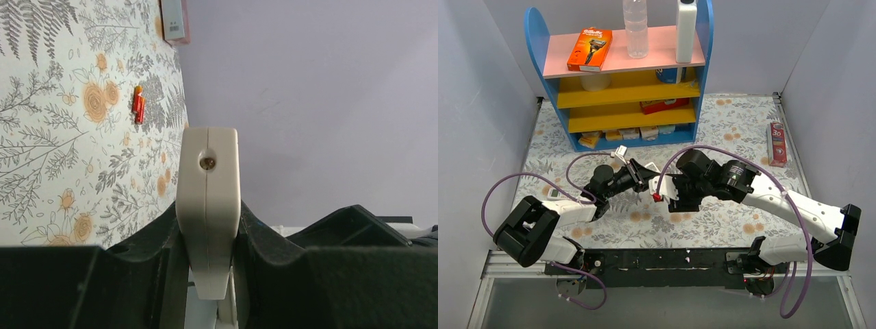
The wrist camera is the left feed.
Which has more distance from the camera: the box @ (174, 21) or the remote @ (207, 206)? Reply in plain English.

The box is further away.

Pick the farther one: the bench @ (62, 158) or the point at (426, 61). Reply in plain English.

I think the point at (426, 61).

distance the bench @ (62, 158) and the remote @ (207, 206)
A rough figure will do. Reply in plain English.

Straight line: 9 inches.

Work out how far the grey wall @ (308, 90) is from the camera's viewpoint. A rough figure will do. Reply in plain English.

26 inches, roughly.

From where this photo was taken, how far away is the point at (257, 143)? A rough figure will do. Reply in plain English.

The camera is 28 inches from the point at (257, 143).

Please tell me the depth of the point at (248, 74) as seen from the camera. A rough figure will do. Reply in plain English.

Depth: 26 inches.

